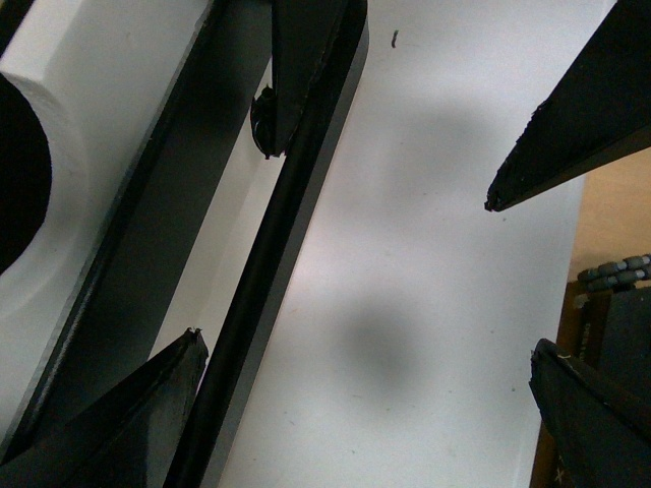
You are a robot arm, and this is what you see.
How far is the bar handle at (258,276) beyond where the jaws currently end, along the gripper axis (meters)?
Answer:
0.010 m
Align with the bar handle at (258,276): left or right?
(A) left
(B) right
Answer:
A
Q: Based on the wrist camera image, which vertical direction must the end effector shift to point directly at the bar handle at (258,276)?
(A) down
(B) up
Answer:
B
